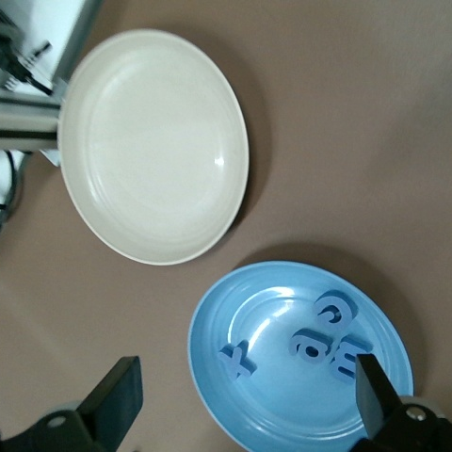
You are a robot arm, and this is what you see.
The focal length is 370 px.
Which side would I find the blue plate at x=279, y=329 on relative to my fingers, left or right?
Right
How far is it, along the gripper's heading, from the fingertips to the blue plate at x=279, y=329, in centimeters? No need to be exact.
16 centimeters
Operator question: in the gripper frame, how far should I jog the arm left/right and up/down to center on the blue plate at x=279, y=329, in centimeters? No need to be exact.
2 centimeters right, 5 centimeters down
